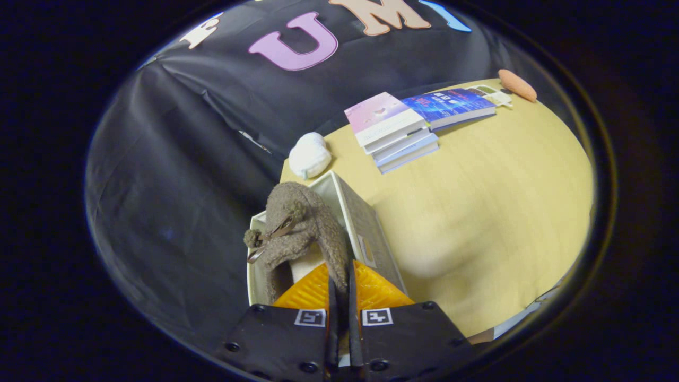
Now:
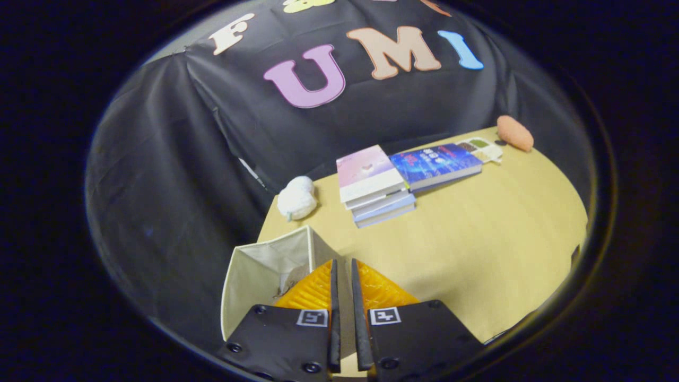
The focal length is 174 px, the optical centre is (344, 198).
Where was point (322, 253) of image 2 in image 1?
[352, 200]
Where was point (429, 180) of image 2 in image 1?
[448, 118]
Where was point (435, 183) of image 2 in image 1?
[454, 122]
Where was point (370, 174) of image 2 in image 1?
[385, 116]
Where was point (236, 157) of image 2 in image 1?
[236, 131]
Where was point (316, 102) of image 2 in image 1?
[311, 62]
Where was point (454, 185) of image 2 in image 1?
[473, 125]
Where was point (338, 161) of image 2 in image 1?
[346, 111]
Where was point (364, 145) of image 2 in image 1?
[370, 95]
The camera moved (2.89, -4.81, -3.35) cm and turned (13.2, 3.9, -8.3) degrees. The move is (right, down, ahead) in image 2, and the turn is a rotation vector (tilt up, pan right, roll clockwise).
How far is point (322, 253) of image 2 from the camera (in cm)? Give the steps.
Match in image 1: (352, 200)
Lens distortion: too large to triangulate
Estimated depth ≈ 27.8 cm
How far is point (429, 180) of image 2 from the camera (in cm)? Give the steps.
Match in image 1: (448, 118)
Lens distortion: too large to triangulate
Estimated depth ≈ 42.1 cm
